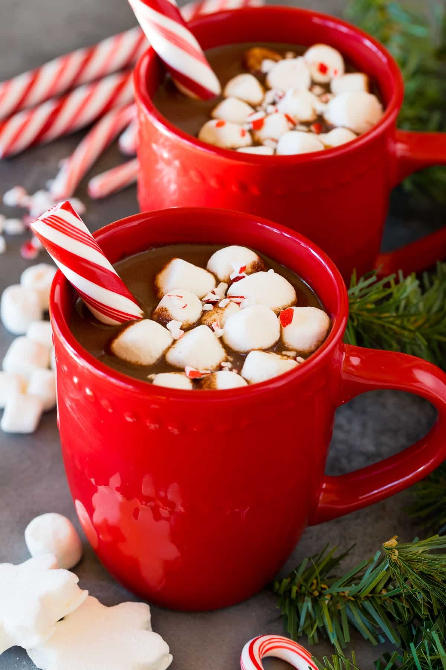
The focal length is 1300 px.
Please tell me the depth of point (20, 450) as seen from the camera. Use inches.
18.3 inches

Calculate the distance from the mug rim near (204, 394) to the striped peppermint stick near (86, 265). Use inches.
2.3 inches

Measure the mini marshmallow near (265, 290) to point (3, 265), straight line. Use inches.
6.8 inches

What is the distance between point (20, 450) and point (309, 63), measured point to point? Use inches.
7.1 inches

Distance of the striped peppermint stick near (86, 265) from the lens? Use inches.
15.0 inches

Tell me the distance from the camera to the mini marshmallow near (265, 290). Use inches.
15.8 inches

